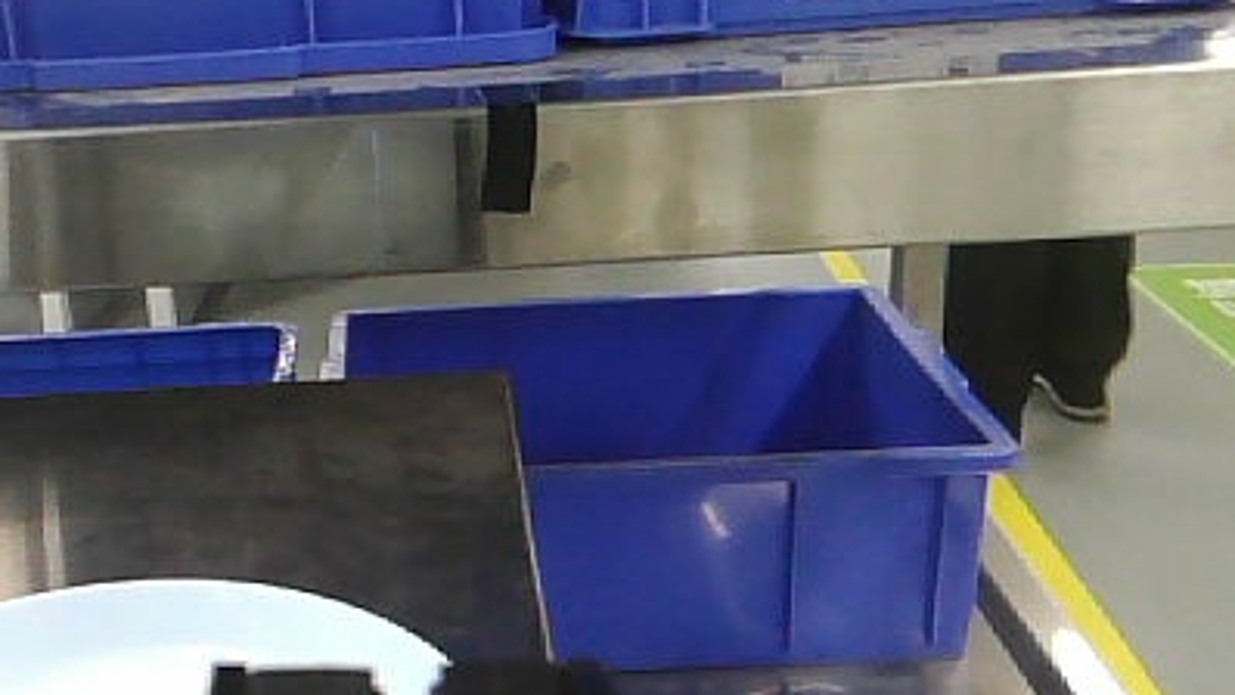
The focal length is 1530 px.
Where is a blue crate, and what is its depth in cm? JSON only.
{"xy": [758, 466], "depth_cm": 106.7}
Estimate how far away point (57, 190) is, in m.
0.539
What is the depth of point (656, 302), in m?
1.249
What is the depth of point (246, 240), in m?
0.546
